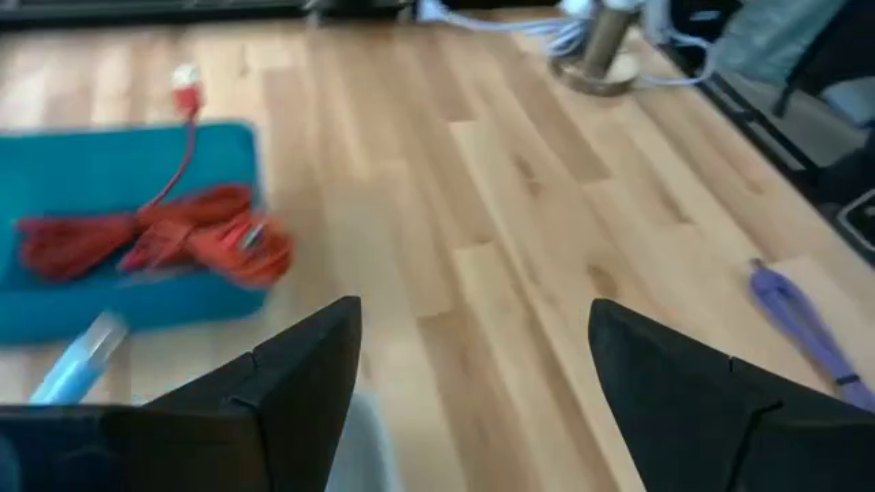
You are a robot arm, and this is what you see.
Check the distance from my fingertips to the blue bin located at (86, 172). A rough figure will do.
Looks like 13 inches.
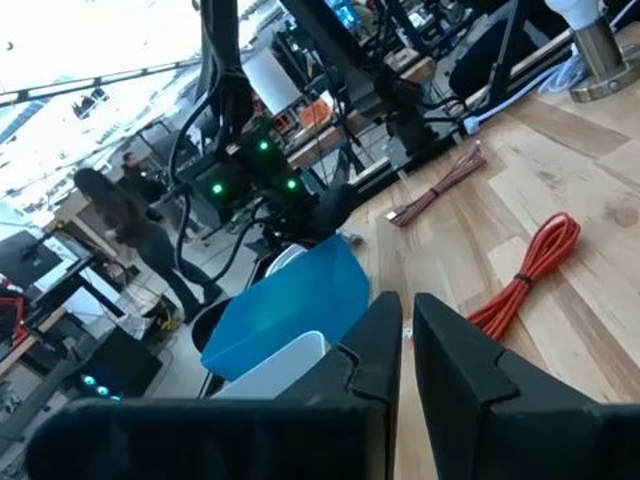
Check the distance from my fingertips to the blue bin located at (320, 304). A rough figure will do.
Looks like 13 inches.
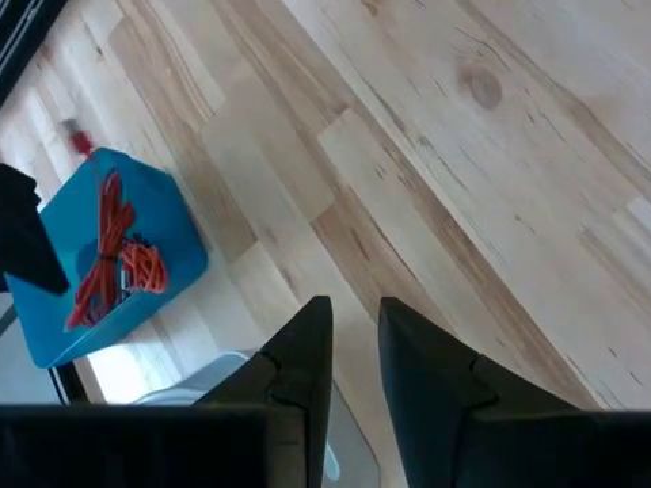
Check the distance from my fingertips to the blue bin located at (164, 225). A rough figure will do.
Looks like 11 inches.
